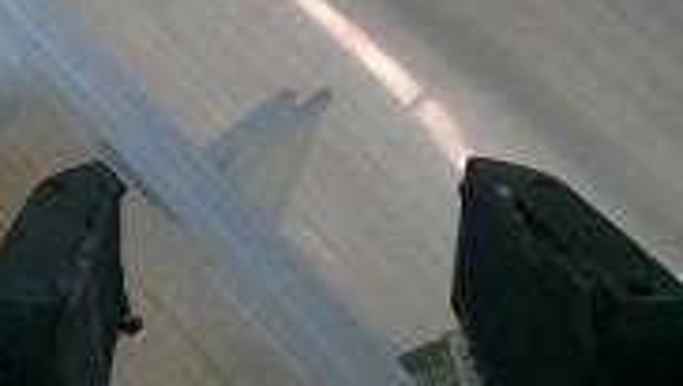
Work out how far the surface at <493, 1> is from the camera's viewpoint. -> It's roughly 20.5 cm from the lens.
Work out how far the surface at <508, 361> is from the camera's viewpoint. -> It's roughly 9.1 cm from the lens.
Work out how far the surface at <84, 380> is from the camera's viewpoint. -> It's roughly 7.8 cm from the lens.
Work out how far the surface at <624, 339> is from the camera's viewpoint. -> It's roughly 7.4 cm from the lens.
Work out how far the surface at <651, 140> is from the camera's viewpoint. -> It's roughly 20.0 cm from the lens.
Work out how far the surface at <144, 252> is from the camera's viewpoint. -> It's roughly 16.9 cm from the lens.
